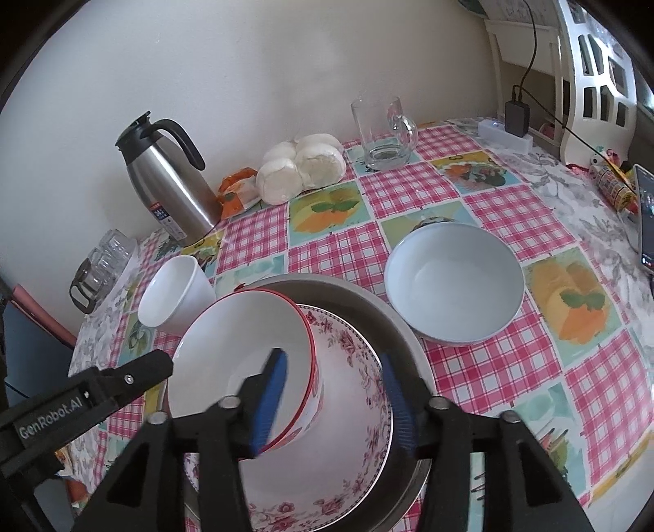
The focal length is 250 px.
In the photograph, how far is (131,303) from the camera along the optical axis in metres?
0.402

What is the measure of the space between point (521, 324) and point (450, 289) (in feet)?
0.265

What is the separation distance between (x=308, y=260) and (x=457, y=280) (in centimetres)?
17.6

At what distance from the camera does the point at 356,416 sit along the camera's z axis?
155 millimetres

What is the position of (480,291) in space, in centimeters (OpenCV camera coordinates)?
(12.4, 0.3, 18.5)

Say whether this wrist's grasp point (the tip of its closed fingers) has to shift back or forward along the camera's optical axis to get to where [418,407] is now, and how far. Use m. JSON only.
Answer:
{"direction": "back", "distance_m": 0.054}

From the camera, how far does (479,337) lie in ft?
0.486

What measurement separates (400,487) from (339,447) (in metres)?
0.054

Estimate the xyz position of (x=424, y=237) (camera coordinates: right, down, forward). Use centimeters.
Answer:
(8.2, -4.6, 20.9)

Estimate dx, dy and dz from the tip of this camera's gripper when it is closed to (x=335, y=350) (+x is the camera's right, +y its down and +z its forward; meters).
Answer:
(0.002, 0.010, 0.057)

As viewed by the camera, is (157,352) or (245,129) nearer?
(157,352)

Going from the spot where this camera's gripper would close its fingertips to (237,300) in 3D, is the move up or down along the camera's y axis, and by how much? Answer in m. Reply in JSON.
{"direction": "up", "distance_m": 0.028}

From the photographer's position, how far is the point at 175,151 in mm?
340

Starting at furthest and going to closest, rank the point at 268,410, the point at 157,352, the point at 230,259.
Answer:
1. the point at 230,259
2. the point at 157,352
3. the point at 268,410

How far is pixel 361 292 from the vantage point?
186 millimetres

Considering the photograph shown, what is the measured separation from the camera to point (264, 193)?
37.5 centimetres

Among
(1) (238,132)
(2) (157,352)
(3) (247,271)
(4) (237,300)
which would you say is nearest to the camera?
(2) (157,352)

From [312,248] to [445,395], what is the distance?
0.230 meters

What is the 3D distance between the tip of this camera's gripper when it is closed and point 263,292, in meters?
0.066

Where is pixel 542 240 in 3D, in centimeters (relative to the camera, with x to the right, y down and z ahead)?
(24.8, -5.6, 21.5)

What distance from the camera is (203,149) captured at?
47.3 cm

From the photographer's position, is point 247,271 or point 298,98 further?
point 298,98

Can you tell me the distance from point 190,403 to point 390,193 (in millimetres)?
337

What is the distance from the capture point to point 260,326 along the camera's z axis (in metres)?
0.181

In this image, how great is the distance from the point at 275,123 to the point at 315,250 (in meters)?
0.369

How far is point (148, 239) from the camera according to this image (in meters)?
0.561

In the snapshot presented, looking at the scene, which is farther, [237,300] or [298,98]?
[298,98]
